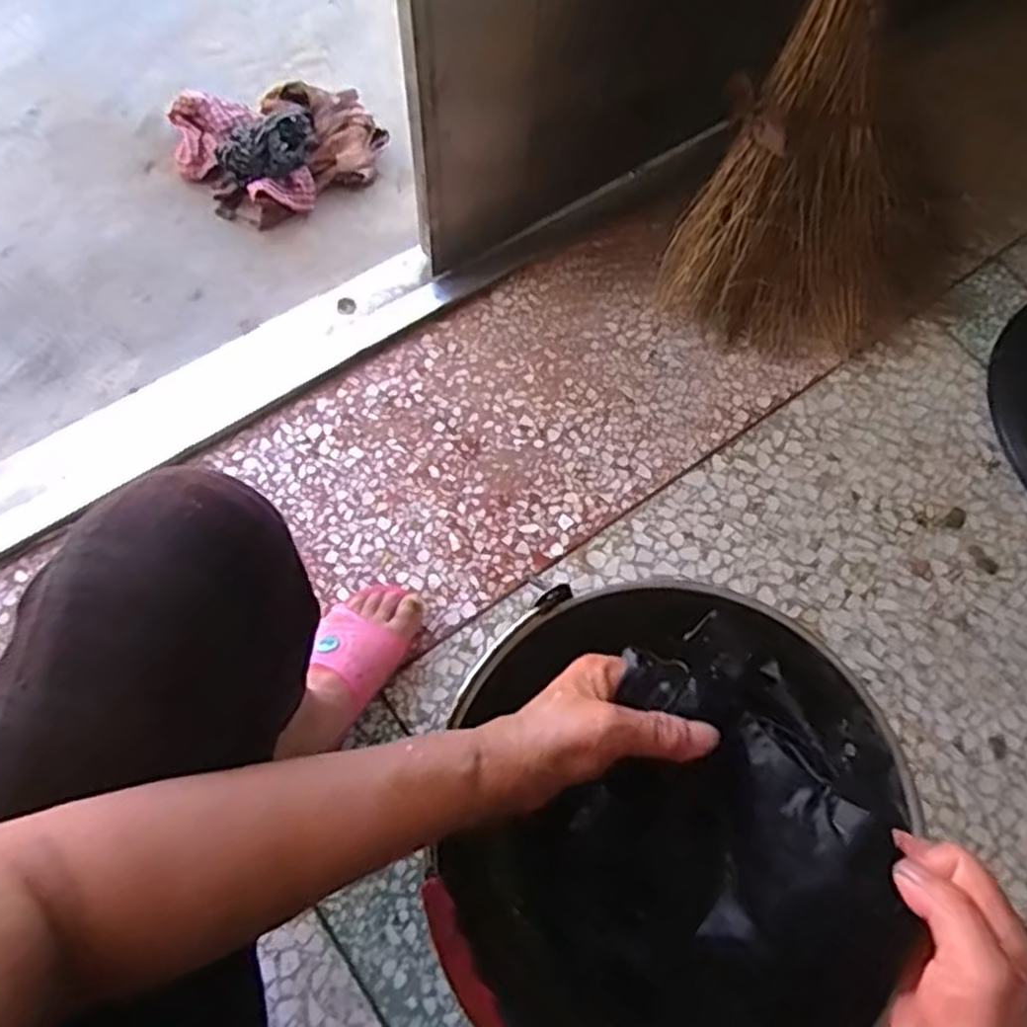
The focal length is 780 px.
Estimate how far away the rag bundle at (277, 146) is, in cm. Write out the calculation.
Endpoints: (173, 158), (389, 139)
Physical span ≈ 30.1 cm
Span in the image = √((389 - 173)² + (158 - 139)²) = 217 px
Distance = focal length · physical span / span in the image = 780 · 30.1 / 217 = 108.2 cm
